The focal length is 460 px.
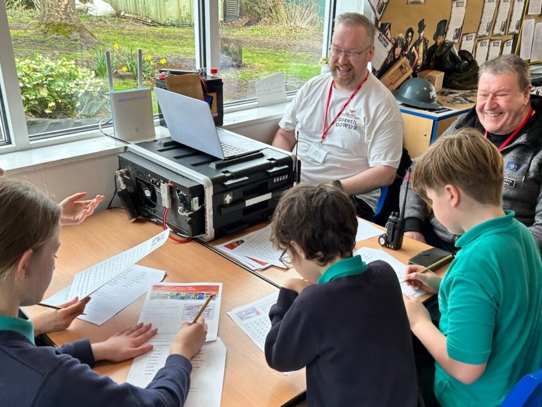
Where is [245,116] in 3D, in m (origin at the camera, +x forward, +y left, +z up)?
(2.55, 0.14, 0.48)

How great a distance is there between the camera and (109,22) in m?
2.08

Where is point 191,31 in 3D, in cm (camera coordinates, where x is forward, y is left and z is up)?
(242, 42, 91)

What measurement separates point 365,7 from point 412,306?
2.27 metres

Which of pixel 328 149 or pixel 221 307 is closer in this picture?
pixel 221 307

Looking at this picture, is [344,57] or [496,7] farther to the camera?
[496,7]

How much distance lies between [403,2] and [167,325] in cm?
278

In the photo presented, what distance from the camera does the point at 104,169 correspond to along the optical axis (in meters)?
1.93

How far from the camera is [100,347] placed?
108 cm

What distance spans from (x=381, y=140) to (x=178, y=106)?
1.03 metres

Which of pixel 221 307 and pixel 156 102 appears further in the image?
pixel 156 102

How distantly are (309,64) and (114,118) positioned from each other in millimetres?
1633

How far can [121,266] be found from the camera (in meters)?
1.39

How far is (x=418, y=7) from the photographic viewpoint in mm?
3207

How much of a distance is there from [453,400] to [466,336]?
0.29m

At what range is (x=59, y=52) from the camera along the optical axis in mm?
1939

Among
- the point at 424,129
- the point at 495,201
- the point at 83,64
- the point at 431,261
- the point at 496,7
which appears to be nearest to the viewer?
the point at 495,201

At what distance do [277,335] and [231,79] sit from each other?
1.96 m

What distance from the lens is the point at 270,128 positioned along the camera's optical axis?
2.63m

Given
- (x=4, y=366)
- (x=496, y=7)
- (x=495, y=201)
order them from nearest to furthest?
1. (x=4, y=366)
2. (x=495, y=201)
3. (x=496, y=7)

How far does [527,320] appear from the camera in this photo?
3.56ft

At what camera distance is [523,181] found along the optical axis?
1.86 metres

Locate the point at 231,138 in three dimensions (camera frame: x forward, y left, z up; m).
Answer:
(1.97, 0.17, 0.28)
